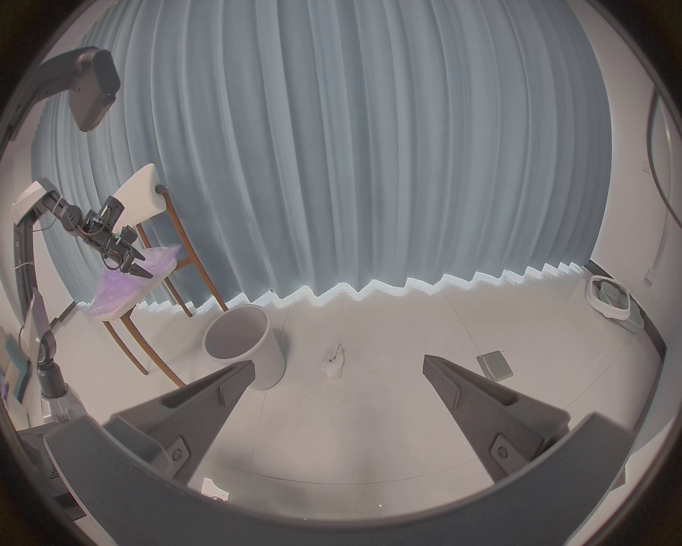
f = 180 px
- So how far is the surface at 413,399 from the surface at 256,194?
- They're about 35.7 in apart.
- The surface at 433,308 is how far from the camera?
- It's roughly 31.8 in from the lens.
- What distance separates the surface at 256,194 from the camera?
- I'd estimate 25.7 in.
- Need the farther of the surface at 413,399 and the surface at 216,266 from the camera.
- The surface at 216,266 sits farther back.
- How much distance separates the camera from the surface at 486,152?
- The camera is 22.0 in from the surface at 486,152.
